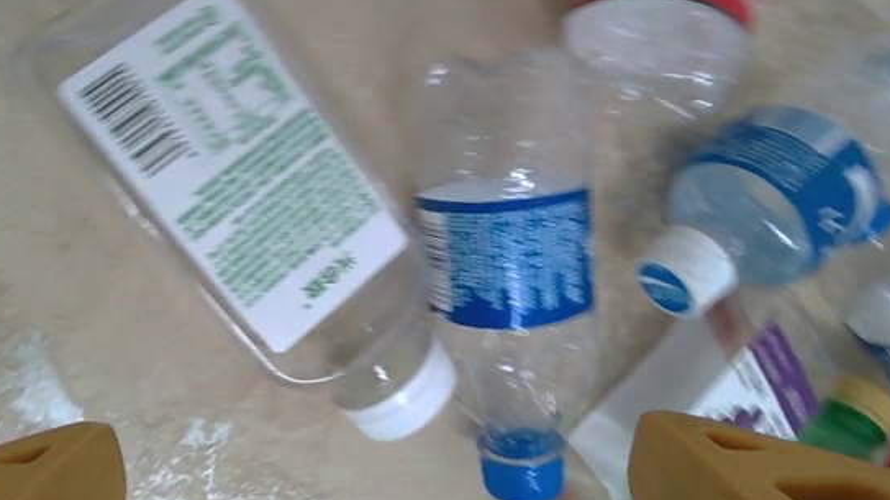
### If the white label @ [243, 187] were stacked directly on top of the blue-label bottle @ [504, 251], which way would the white label @ [243, 187] have to shift sideways in the image: right or left?
Right.

### A point one quarter of the way from the white label @ [243, 187] toward the blue-label bottle @ [504, 251] lies on which side of the white label @ [243, 187], left or right?
Right.

